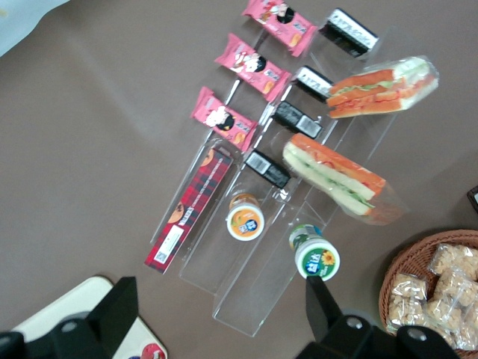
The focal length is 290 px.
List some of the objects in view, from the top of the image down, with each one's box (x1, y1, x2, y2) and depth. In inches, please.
- pink snack package: [242, 0, 318, 57], 18.5 in
- small black box: [320, 8, 379, 58], 15.8 in
- clear plastic tray: [179, 20, 423, 337], 23.5 in
- pink snack package: [215, 34, 291, 102], 18.8 in
- wrapped sandwich: [327, 57, 438, 118], 12.1 in
- small black box: [295, 66, 332, 102], 16.2 in
- pink snack package: [191, 87, 257, 152], 19.5 in
- small black box: [272, 101, 322, 139], 16.5 in
- wrapped sandwich: [283, 134, 405, 224], 13.3 in
- red plaid cookie box: [145, 148, 232, 273], 18.8 in
- small black box: [246, 150, 291, 189], 17.1 in
- white lidded jar: [226, 193, 265, 242], 16.6 in
- white lidded jar: [289, 224, 340, 281], 14.4 in
- brown wicker basket: [379, 230, 478, 359], 23.4 in

